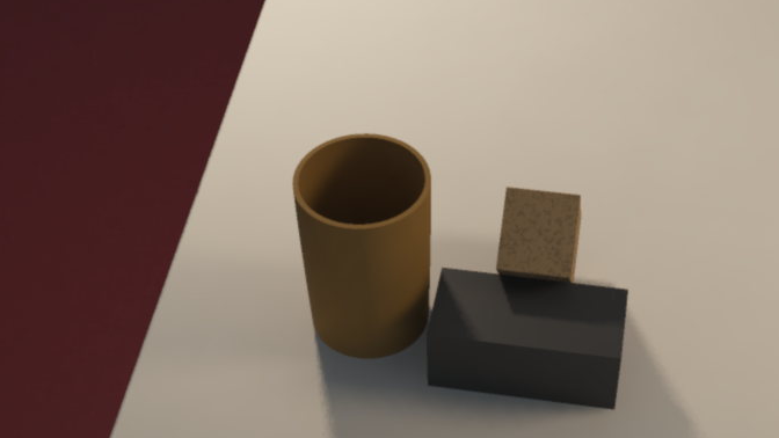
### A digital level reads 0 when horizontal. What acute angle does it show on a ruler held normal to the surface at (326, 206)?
1 degree

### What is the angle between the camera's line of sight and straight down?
45 degrees

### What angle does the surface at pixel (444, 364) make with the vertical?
0 degrees

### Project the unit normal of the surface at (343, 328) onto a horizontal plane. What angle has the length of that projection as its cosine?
2 degrees

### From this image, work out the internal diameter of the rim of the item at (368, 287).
7 cm

